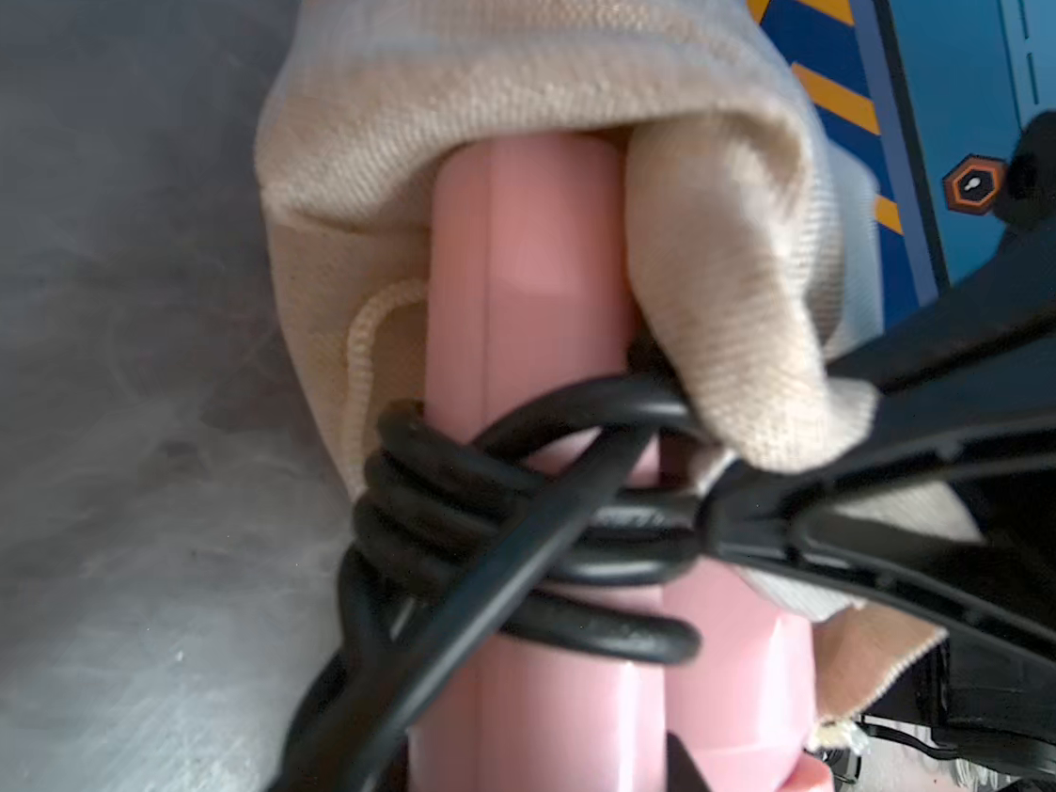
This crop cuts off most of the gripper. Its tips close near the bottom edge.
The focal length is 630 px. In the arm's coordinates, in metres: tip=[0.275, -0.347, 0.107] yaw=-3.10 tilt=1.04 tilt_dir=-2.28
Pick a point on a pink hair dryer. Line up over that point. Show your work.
Pink hair dryer: pixel (611, 722)
Going straight down, the gripper lands at: (258, 689)
Gap right in the picture ≈ -0.017 m, after correcting for the viewing angle (in raw pixels, the point is right of the landing spot)
Gap up in the picture ≈ 0.013 m, after correcting for the viewing angle (in raw pixels, the point is below the landing spot)
Picture right, in the arm's axes = (cos(yaw), sin(yaw)) = (cos(-3.10), sin(-3.10)) = (-0.999, -0.042)
Picture up, in the arm's axes = (-sin(yaw), cos(yaw)) = (0.042, -0.999)
Move = gap right × picture right + gap up × picture up = -0.017 × (-0.999, -0.042) + 0.013 × (0.042, -0.999) = (0.018, -0.012) m
Target = tip + move = (0.275, -0.347) + (0.018, -0.012) = (0.293, -0.359) m
Length of the move = √(0.018² + (-0.012)²) = 0.022 m
Lined up before moving (within 0.02 m)? 0.022 ≥ 0.02, so no
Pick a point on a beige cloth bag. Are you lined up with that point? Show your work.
Beige cloth bag: pixel (505, 6)
Going straight down, the gripper lands at: (258, 689)
Gap right in the picture ≈ -0.033 m, after correcting for the viewing angle (in raw pixels, the point is right of the landing spot)
Gap up in the picture ≈ 0.088 m
Picture right, in the arm's axes = (cos(yaw), sin(yaw)) = (cos(-3.10), sin(-3.10)) = (-0.999, -0.042)
Picture up, in the arm's axes = (-sin(yaw), cos(yaw)) = (0.042, -0.999)
Move = gap right × picture right + gap up × picture up = -0.033 × (-0.999, -0.042) + 0.088 × (0.042, -0.999) = (0.037, -0.087) m
Target = tip + move = (0.275, -0.347) + (0.037, -0.087) = (0.312, -0.434) m
Length of the move = √(0.037² + (-0.087)²) = 0.095 m
Lined up (within 0.02 m)? 0.095 ≥ 0.02, so no
